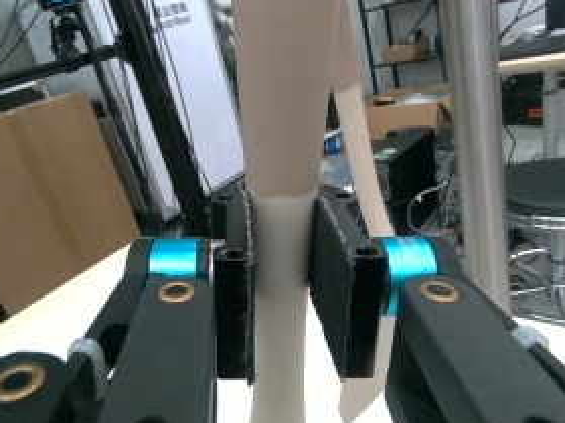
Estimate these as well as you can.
Input: farther from camera: point (553, 65) or point (86, 88)?
Output: point (86, 88)
Input: What distance is point (55, 51) from the camera at?
Output: 1.29 meters
Input: What's the depth of point (171, 39) in this frame?
Output: 2.20 meters
Input: So how far away from us is point (450, 205) in this picture?
Output: 1.74 meters
Input: Checking: how far is point (86, 88) from point (171, 39)?
Output: 0.50 meters
